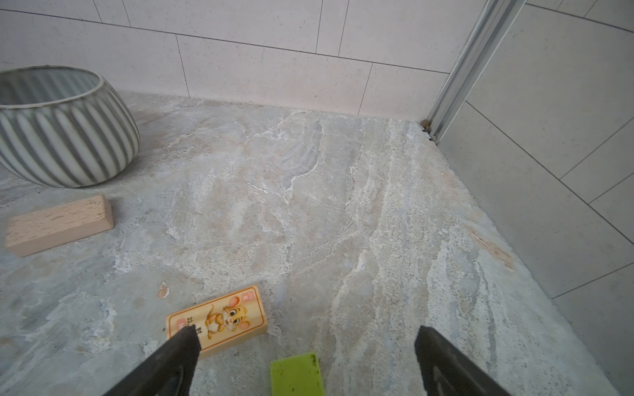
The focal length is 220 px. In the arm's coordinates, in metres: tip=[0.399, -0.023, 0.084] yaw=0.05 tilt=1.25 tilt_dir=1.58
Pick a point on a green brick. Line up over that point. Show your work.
Green brick: pixel (296, 374)
Going straight down, the gripper lands at: (291, 373)
Gap right in the picture ~ 0.003 m
Gap up in the picture ~ 0.000 m
Picture right, in the arm's axes = (cos(yaw), sin(yaw)) = (cos(0.05), sin(0.05)) = (0.999, 0.050)
Picture up, in the arm's axes = (-sin(yaw), cos(yaw)) = (-0.050, 0.999)
Move = gap right * picture right + gap up * picture up = 0.003 * (0.999, 0.050) + 0.000 * (-0.050, 0.999) = (0.003, 0.000) m
Target = tip + move = (0.399, -0.023) + (0.003, 0.000) = (0.402, -0.023) m
Length of the move = sqrt(0.003**2 + 0.000**2) = 0.003 m
Lined up already (within 0.02 m)? 0.003 < 0.02, so yes
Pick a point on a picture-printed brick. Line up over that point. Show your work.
Picture-printed brick: pixel (220, 317)
Going straight down, the gripper lands at: (291, 373)
Gap right in the picture ~ -0.049 m
Gap up in the picture ~ 0.028 m
Picture right, in the arm's axes = (cos(yaw), sin(yaw)) = (cos(0.05), sin(0.05)) = (0.999, 0.050)
Picture up, in the arm's axes = (-sin(yaw), cos(yaw)) = (-0.050, 0.999)
Move = gap right * picture right + gap up * picture up = -0.049 * (0.999, 0.050) + 0.028 * (-0.050, 0.999) = (-0.050, 0.026) m
Target = tip + move = (0.399, -0.023) + (-0.050, 0.026) = (0.349, 0.003) m
Length of the move = sqrt((-0.050)**2 + 0.026**2) = 0.056 m
Lined up already (within 0.02 m)? 0.056 >= 0.02, so no
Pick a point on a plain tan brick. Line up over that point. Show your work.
Plain tan brick: pixel (58, 224)
Going straight down, the gripper lands at: (291, 373)
Gap right in the picture ~ -0.189 m
Gap up in the picture ~ 0.090 m
Picture right, in the arm's axes = (cos(yaw), sin(yaw)) = (cos(0.05), sin(0.05)) = (0.999, 0.050)
Picture up, in the arm's axes = (-sin(yaw), cos(yaw)) = (-0.050, 0.999)
Move = gap right * picture right + gap up * picture up = -0.189 * (0.999, 0.050) + 0.090 * (-0.050, 0.999) = (-0.193, 0.080) m
Target = tip + move = (0.399, -0.023) + (-0.193, 0.080) = (0.206, 0.057) m
Length of the move = sqrt((-0.193)**2 + 0.080**2) = 0.209 m
Lined up already (within 0.02 m)? 0.209 >= 0.02, so no
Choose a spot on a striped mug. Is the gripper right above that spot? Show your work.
Striped mug: pixel (65, 130)
Going straight down, the gripper lands at: (291, 373)
Gap right in the picture ~ -0.184 m
Gap up in the picture ~ 0.135 m
Picture right, in the arm's axes = (cos(yaw), sin(yaw)) = (cos(0.05), sin(0.05)) = (0.999, 0.050)
Picture up, in the arm's axes = (-sin(yaw), cos(yaw)) = (-0.050, 0.999)
Move = gap right * picture right + gap up * picture up = -0.184 * (0.999, 0.050) + 0.135 * (-0.050, 0.999) = (-0.191, 0.126) m
Target = tip + move = (0.399, -0.023) + (-0.191, 0.126) = (0.208, 0.103) m
Length of the move = sqrt((-0.191)**2 + 0.126**2) = 0.229 m
Lined up (within 0.02 m)? 0.229 >= 0.02, so no
